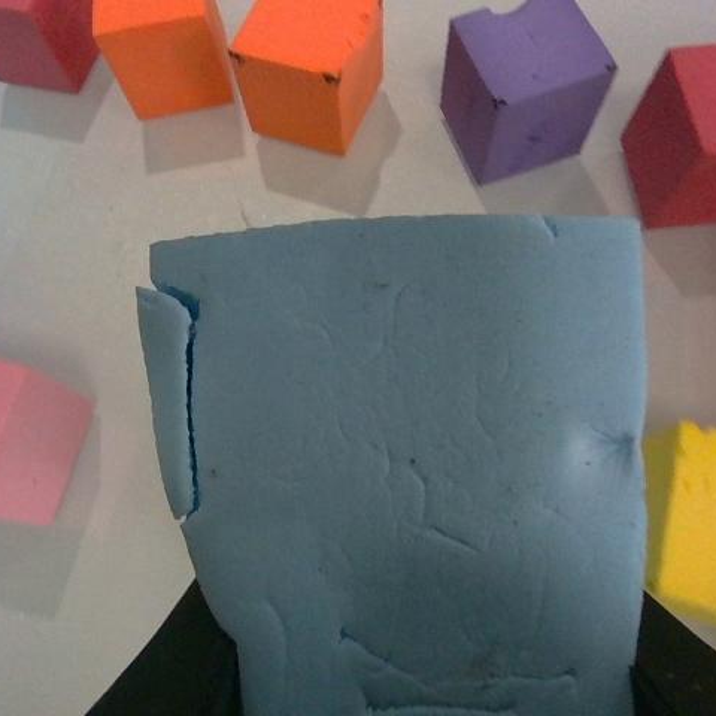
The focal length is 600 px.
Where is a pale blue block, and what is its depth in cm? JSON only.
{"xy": [409, 396], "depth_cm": 6.5}
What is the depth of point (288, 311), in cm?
6.8
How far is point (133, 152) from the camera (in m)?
0.36
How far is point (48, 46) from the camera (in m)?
0.35
